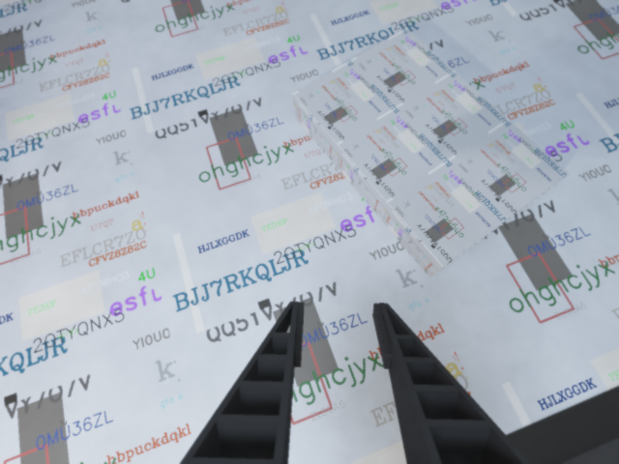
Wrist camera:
Would you say the box located at x=424, y=148 lies more than 20 cm from where the camera is?

Yes.

What's the spatial distance between the box located at x=424, y=148 and the spot at x=296, y=252? Use a full sentence.

distance from the box located at x=424, y=148 to the spot at x=296, y=252 is roughly 13.6 cm

Say the depth of the spot at x=318, y=283. Use a full sentence.

Relative to the camera, the spot at x=318, y=283 sits at a depth of 28.7 cm.

Need depth of the spot at x=125, y=29 from the camera. Use a full sentence.

The distance between the camera and the spot at x=125, y=29 comes out to 39.4 cm.

Give me the range from the camera to the spot at x=296, y=252. Tell me briefly.

The spot at x=296, y=252 is at a depth of 29.6 cm.

What's the distance to the spot at x=149, y=284 from the camera position? Use a full sentence.

From the lens, the spot at x=149, y=284 is about 29.2 cm away.

Distance of the spot at x=603, y=442 from the lens? Use a full sentence.

The distance between the lens and the spot at x=603, y=442 is 76.7 cm.

I'd like the distance from the camera to the spot at x=355, y=407. Use a full sentence.

The distance from the camera to the spot at x=355, y=407 is 25.4 cm.

